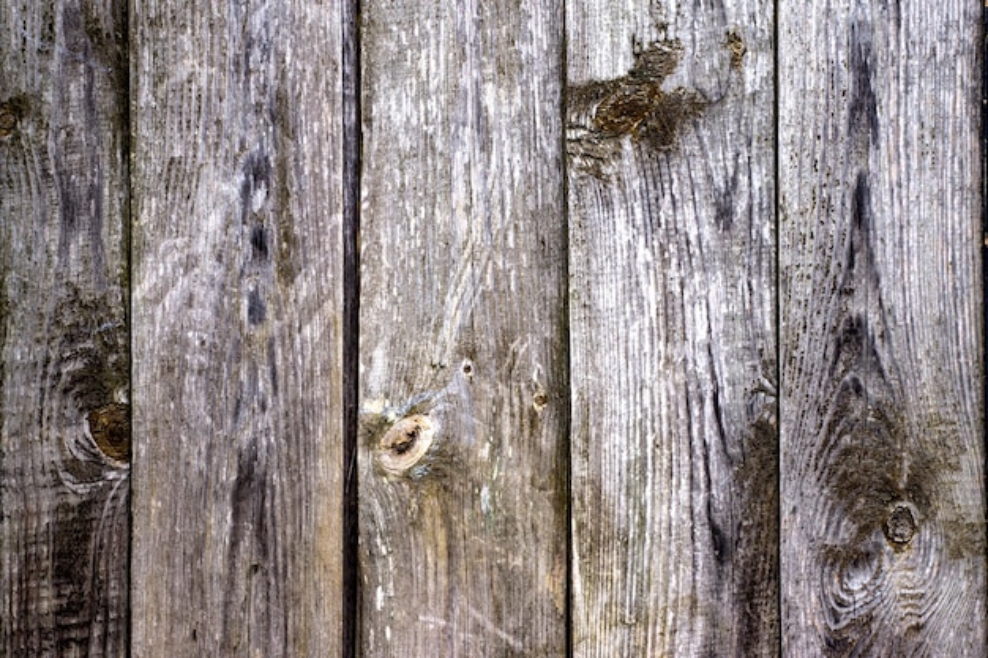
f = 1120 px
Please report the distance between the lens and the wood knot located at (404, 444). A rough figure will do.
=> 540 mm.
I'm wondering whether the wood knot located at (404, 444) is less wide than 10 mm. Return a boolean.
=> False
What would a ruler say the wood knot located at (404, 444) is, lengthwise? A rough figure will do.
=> 33 mm.
